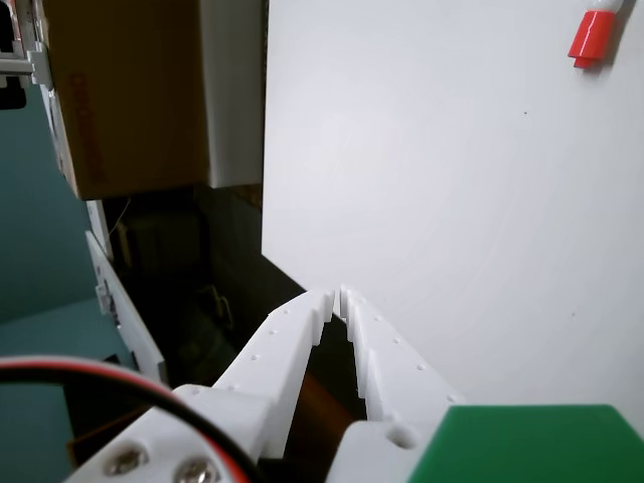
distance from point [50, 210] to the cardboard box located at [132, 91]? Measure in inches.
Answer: Roughly 122.1 inches in a straight line.
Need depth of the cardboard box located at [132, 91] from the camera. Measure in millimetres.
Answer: Roughly 618 millimetres.
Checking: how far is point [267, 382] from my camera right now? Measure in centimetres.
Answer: About 8.5 centimetres from the camera.
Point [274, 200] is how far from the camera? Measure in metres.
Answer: Roughly 0.523 metres from the viewpoint.
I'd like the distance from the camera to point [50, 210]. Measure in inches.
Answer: Maybe 118.1 inches.
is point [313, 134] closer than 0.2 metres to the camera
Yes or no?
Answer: No
